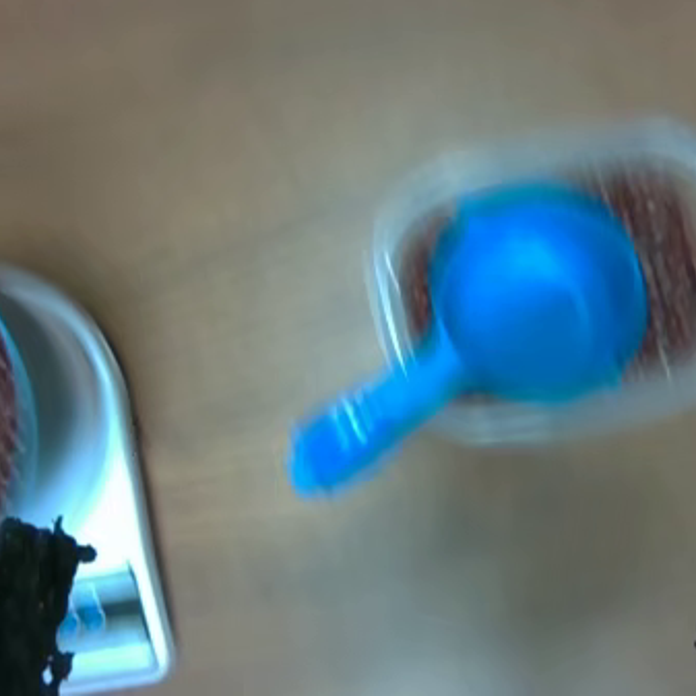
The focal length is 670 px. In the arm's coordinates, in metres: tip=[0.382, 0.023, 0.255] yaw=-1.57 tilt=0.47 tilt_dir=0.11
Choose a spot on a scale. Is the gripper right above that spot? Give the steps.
Scale: pixel (87, 488)
Where the gripper would land: (423, 424)
Offset right in the image ≈ -0.172 m
Offset up in the image ≈ -0.042 m
Image right, in the arm's axes = (cos(yaw), sin(yaw)) = (cos(-1.57), sin(-1.57)) = (0.001, -1.000)
Image up, in the arm's axes = (-sin(yaw), cos(yaw)) = (1.000, 0.001)
Move = offset right × image right + offset up × image up = -0.172 × (0.001, -1.000) + (-0.042) × (1.000, 0.001) = (-0.042, 0.172) m
New position = tip + move = (0.382, 0.023) + (-0.042, 0.172) = (0.340, 0.195) m
Distance to move = √((-0.042)² + 0.172²) = 0.177 m
Lined up (within 0.02 m)? 0.177 ≥ 0.02, so no
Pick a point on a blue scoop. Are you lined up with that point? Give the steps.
Blue scoop: pixel (538, 290)
Where the gripper would land: (423, 424)
Offset right in the image ≈ 0.054 m
Offset up in the image ≈ 0.060 m
Image right, in the arm's axes = (cos(yaw), sin(yaw)) = (cos(-1.57), sin(-1.57)) = (0.001, -1.000)
Image up, in the arm's axes = (-sin(yaw), cos(yaw)) = (1.000, 0.001)
Move = offset right × image right + offset up × image up = 0.054 × (0.001, -1.000) + 0.060 × (1.000, 0.001) = (0.060, -0.054) m
New position = tip + move = (0.382, 0.023) + (0.060, -0.054) = (0.442, -0.031) m
Distance to move = √(0.060² + (-0.054)²) = 0.081 m
Lined up (within 0.02 m)? 0.081 ≥ 0.02, so no
